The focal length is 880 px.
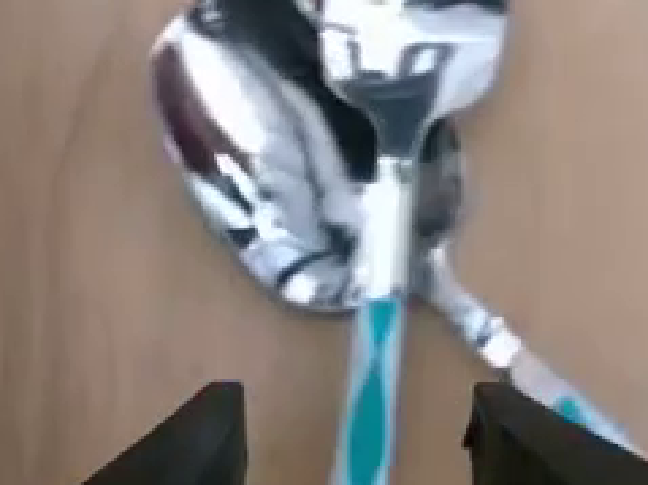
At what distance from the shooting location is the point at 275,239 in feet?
0.46

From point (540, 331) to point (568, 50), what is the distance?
4.9cm

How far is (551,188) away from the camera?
15.1 centimetres

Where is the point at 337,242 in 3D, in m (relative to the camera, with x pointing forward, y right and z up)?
(0.140, 0.002, 0.000)

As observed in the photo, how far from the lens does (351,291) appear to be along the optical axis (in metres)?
0.14

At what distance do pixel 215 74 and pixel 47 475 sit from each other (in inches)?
2.87

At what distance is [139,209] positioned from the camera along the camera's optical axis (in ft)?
0.50

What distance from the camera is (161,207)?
153mm

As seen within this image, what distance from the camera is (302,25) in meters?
0.14

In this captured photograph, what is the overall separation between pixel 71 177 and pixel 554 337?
88 millimetres

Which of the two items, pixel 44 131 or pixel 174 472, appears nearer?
pixel 174 472

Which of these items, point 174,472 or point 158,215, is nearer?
point 174,472

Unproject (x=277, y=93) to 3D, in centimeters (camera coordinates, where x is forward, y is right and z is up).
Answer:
(14.2, -0.8, 2.4)

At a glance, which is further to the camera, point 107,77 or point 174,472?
point 107,77

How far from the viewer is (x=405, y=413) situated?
14.5 cm

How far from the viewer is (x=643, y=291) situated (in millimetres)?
147

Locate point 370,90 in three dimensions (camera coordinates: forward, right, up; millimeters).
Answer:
(138, 7, 24)

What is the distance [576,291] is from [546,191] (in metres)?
0.02

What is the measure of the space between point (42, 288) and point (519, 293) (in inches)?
3.22

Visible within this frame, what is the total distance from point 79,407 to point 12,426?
0.01 metres

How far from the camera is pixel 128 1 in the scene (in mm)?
161
